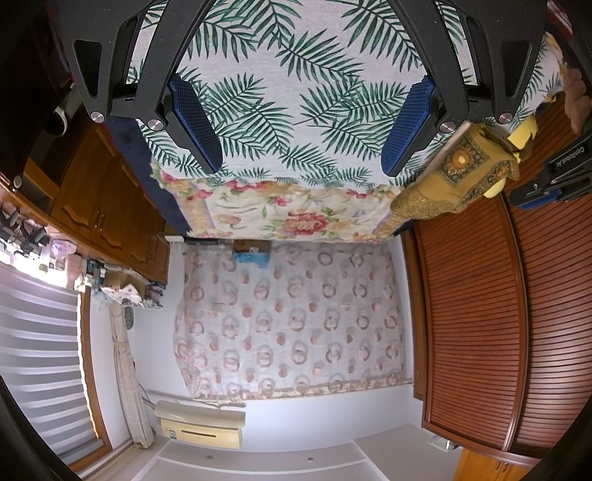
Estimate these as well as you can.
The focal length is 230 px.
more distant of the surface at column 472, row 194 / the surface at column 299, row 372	The surface at column 299, row 372
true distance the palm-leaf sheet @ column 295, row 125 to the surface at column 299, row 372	2.0 m
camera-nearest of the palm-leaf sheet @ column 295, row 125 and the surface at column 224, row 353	The palm-leaf sheet @ column 295, row 125
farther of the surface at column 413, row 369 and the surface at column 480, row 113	The surface at column 413, row 369
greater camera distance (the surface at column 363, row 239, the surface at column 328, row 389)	The surface at column 328, row 389
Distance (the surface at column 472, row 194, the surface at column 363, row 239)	1.1 m
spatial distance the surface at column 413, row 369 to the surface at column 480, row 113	2.6 m
